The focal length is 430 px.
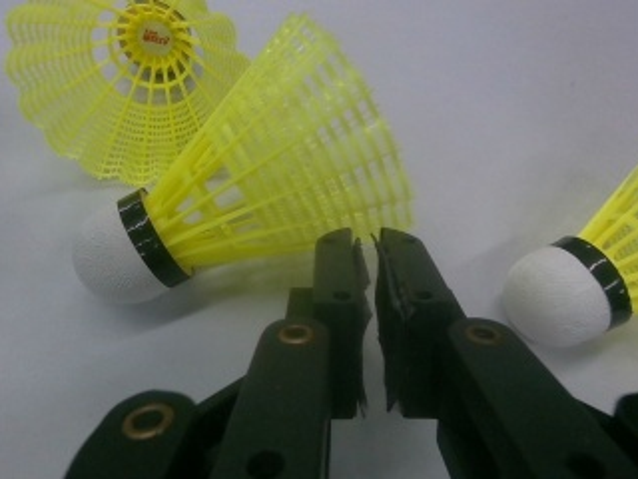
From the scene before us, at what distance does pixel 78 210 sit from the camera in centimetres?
13.4

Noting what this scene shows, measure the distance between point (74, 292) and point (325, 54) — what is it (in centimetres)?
9.3

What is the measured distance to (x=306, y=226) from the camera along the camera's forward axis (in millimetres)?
93

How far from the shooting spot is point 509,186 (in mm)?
157

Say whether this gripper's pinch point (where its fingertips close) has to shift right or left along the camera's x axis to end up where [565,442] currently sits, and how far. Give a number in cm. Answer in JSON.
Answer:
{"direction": "right", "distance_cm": 1.6}

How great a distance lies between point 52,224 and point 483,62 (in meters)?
0.191

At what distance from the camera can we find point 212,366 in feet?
0.362

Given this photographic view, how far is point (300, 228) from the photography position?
93 mm

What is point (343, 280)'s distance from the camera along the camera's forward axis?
0.254 feet

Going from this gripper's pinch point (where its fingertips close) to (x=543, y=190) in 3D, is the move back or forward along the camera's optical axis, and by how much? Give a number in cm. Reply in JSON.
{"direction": "forward", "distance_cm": 4.4}

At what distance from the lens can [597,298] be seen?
0.337 ft

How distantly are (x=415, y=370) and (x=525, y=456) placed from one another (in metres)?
0.027

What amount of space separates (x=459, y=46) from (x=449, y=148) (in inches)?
2.96

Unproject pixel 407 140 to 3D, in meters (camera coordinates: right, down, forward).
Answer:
(0.034, -0.038, 0.167)

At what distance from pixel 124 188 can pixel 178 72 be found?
1.97 inches

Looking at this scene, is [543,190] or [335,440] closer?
[335,440]

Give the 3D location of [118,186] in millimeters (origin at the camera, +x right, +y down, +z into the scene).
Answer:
(-65, -17, 141)

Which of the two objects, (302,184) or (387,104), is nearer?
(302,184)

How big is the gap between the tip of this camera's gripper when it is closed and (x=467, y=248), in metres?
0.045

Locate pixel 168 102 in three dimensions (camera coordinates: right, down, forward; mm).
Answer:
(-54, -49, 155)

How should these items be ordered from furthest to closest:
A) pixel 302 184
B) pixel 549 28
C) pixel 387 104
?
pixel 549 28
pixel 387 104
pixel 302 184

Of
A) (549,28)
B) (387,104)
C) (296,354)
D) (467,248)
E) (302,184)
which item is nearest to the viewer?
(296,354)

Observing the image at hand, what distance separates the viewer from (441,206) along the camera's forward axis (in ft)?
0.487

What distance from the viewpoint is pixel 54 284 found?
119 millimetres

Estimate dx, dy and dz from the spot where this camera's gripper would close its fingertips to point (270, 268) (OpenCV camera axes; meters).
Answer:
(-0.025, 0.001, 0.012)

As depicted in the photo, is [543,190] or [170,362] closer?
[170,362]

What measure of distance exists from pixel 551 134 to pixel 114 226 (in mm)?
167
